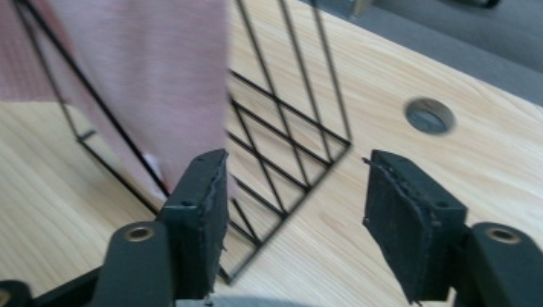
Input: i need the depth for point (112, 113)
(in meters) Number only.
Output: 0.162
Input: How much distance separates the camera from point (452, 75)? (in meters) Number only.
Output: 0.361
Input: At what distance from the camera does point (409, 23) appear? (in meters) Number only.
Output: 1.410
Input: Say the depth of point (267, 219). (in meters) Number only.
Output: 0.257
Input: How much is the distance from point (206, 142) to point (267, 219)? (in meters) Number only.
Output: 0.113
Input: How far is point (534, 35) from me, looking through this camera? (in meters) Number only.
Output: 1.379
